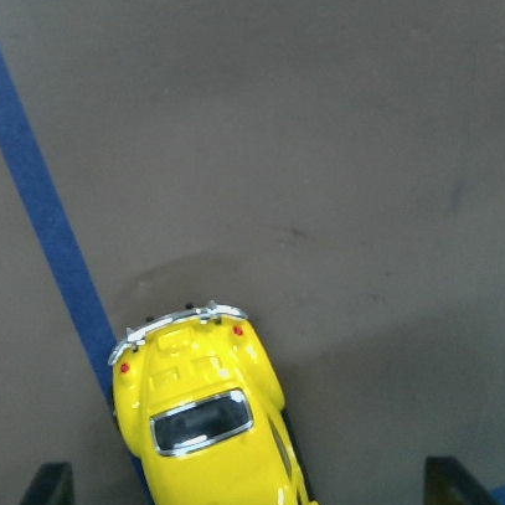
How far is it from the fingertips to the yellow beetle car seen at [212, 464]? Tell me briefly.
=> I'd put it at 22 mm.
